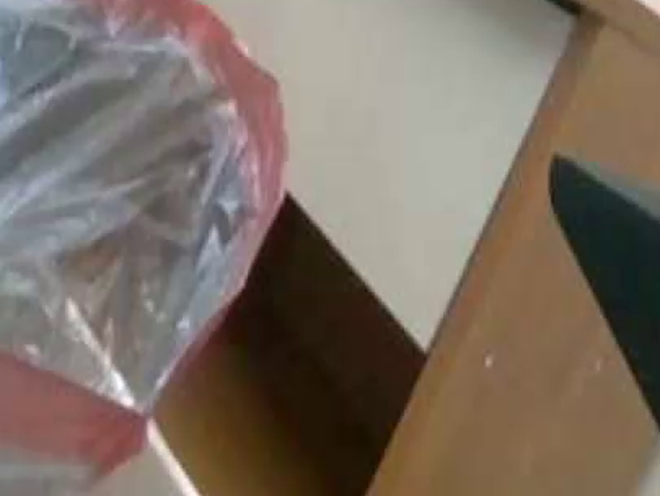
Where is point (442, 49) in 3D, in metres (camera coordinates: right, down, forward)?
(0.059, -0.081, 0.438)

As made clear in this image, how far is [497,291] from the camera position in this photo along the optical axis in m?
0.431

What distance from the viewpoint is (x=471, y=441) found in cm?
49.0

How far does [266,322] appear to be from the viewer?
2.878ft

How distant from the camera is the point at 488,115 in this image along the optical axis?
0.422 meters

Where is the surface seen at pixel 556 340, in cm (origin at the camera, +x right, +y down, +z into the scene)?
(12.8, 3.8, 50.1)

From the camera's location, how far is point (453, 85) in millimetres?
434

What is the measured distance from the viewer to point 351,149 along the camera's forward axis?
1.568ft

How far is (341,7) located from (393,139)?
0.074 m

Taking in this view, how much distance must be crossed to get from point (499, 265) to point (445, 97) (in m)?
0.072

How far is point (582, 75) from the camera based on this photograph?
396 millimetres

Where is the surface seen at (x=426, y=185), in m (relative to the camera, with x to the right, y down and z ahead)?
(0.050, -0.027, 0.444)

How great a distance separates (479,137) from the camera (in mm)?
425

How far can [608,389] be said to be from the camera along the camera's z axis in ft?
1.942
